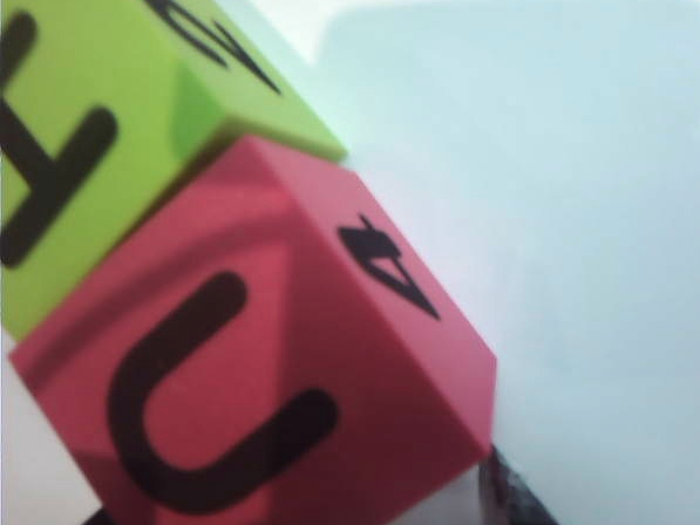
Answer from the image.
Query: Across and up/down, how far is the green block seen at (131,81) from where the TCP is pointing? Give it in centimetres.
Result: I'd say 2.5 centimetres left and 6.3 centimetres up.
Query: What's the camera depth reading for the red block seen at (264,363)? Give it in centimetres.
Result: I'd estimate 7.0 centimetres.
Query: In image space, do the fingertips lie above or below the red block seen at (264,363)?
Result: In the shot, the fingertips are below the red block seen at (264,363).
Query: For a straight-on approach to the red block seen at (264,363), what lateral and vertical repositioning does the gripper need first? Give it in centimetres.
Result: I'd say 0.6 centimetres left and 3.2 centimetres up.
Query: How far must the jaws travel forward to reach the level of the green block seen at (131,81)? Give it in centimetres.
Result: That'd be 1.1 centimetres.
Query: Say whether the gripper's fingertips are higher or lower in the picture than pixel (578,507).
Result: The gripper's fingertips are higher in the picture.
